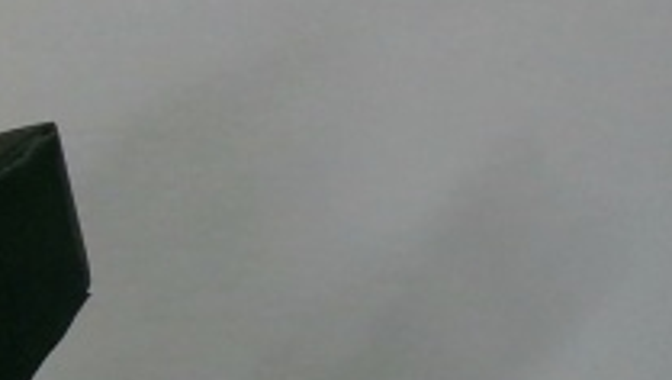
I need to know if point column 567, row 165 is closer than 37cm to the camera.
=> yes
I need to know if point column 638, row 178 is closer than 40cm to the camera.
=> yes
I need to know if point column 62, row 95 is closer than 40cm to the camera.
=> yes
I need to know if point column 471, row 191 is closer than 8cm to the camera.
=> no
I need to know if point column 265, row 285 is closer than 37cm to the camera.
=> yes
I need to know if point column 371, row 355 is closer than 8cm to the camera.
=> no
